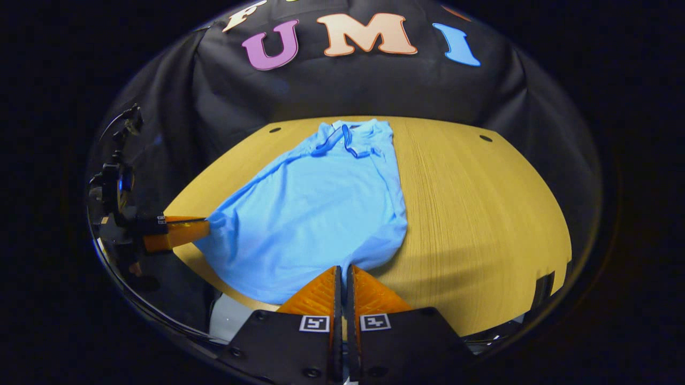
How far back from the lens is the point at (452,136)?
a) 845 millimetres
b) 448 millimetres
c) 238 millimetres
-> b
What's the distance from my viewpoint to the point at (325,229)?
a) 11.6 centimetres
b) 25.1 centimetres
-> b
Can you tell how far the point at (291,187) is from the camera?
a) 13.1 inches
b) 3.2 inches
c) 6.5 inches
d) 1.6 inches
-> a
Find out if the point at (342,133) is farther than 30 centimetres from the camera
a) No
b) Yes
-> b
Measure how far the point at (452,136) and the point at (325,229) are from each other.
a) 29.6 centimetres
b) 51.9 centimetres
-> b
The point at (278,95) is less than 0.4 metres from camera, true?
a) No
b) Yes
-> a
